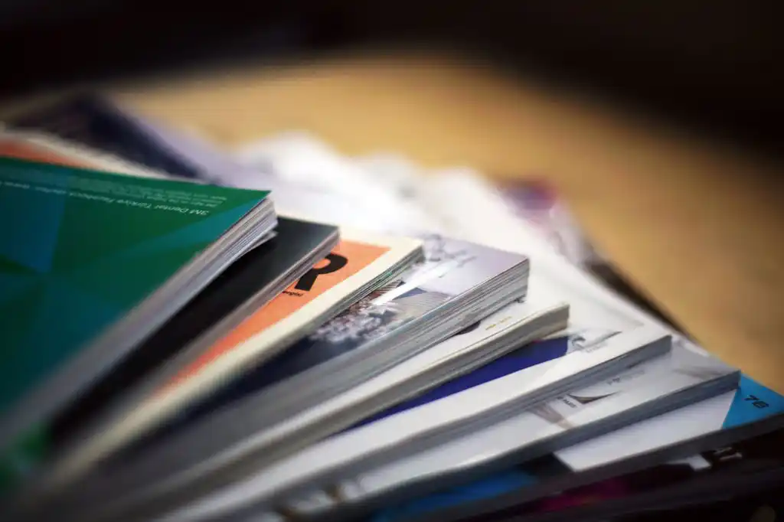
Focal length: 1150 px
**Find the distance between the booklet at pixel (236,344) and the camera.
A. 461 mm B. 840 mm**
A

